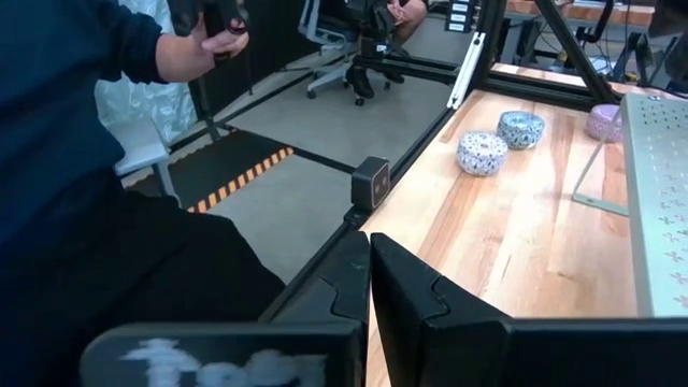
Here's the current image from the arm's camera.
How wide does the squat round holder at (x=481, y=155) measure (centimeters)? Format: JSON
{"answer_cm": 5.9}
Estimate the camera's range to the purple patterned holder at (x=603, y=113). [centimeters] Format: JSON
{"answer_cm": 53.0}
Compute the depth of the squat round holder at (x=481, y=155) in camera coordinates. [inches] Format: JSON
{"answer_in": 17.5}
